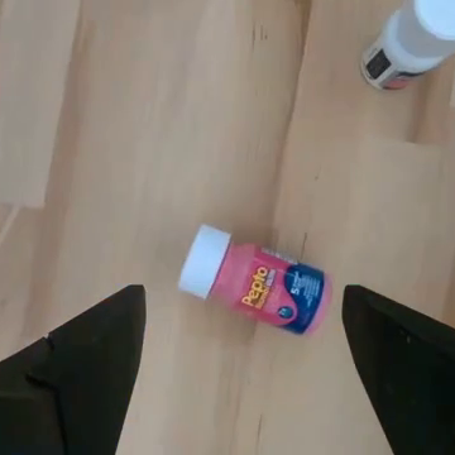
lateral correction for the small white bottle seen at 431,25:
right: 8.7 cm
lateral move to align with the white cap seen at 211,240:
left: 1.1 cm
jaw tips to the small white bottle seen at 431,25 forward along the approach axis:
10.4 cm
